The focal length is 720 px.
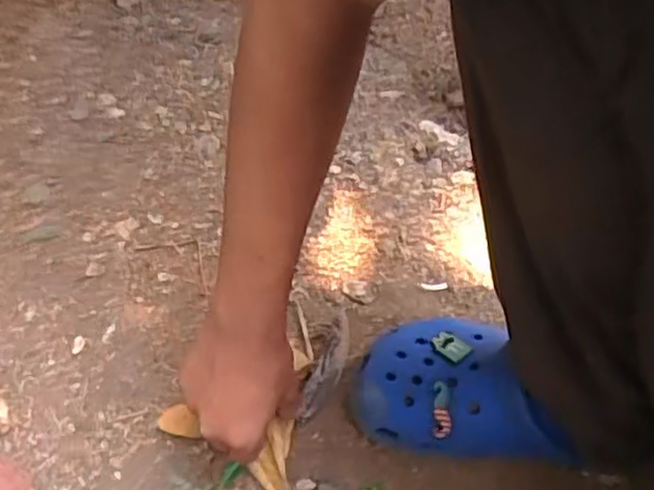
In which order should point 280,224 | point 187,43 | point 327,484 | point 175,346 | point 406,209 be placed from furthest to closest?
point 187,43 → point 406,209 → point 175,346 → point 327,484 → point 280,224

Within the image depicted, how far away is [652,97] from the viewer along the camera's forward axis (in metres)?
0.295

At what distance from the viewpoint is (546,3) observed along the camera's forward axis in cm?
26.1

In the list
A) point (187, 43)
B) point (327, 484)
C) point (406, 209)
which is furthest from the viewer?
point (187, 43)

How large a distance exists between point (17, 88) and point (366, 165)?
1.407 feet

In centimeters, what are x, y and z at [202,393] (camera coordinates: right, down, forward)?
(-8.0, 9.6, 45.8)

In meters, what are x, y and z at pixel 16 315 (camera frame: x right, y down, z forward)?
(-0.276, 0.062, 0.625)

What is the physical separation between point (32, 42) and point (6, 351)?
0.459 meters

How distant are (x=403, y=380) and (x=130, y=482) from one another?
22.1 cm

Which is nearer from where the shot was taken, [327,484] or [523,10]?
[523,10]

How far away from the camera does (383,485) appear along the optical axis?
0.536 metres

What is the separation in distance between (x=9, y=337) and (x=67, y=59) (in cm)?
40.0

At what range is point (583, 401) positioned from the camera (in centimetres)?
46.3

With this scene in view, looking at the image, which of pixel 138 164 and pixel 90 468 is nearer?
pixel 90 468

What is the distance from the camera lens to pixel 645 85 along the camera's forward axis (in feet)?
0.954

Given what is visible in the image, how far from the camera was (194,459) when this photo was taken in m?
0.544

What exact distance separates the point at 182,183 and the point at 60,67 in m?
0.269

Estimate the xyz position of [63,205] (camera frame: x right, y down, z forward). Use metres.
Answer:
(-0.263, -0.040, 0.705)

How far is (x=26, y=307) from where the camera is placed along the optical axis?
62.8 cm

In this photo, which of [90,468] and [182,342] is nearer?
[90,468]

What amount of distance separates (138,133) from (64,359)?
0.899 ft

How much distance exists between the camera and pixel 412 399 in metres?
0.527

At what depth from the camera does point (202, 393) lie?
18.01 inches
